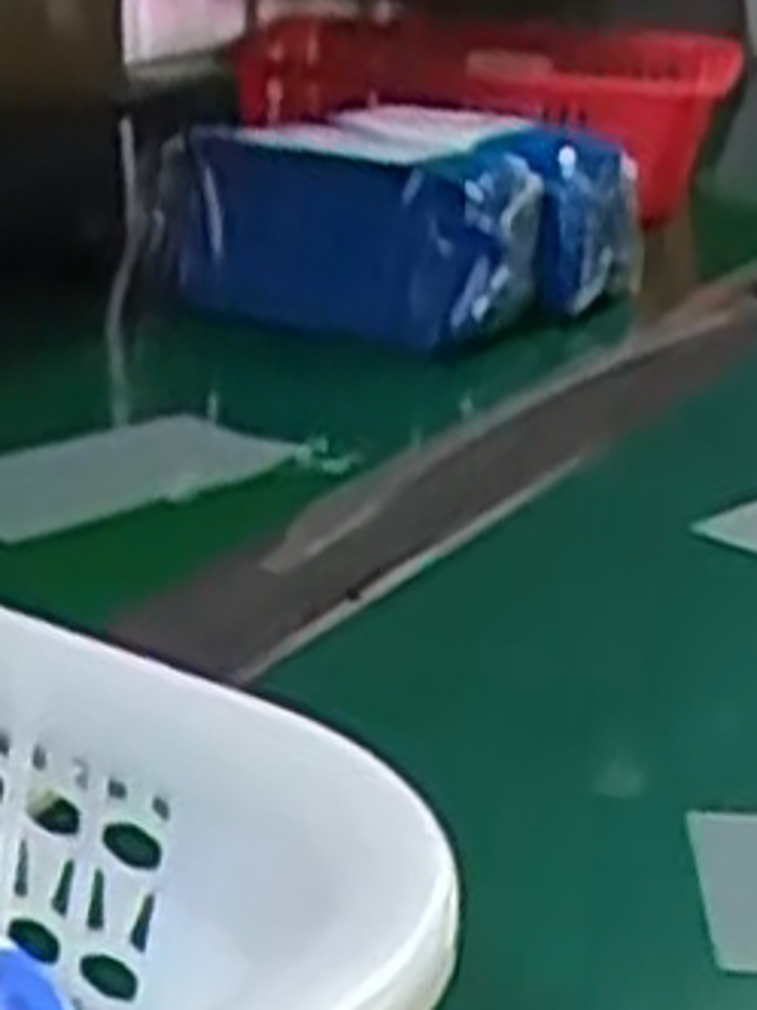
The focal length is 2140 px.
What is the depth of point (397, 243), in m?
0.733
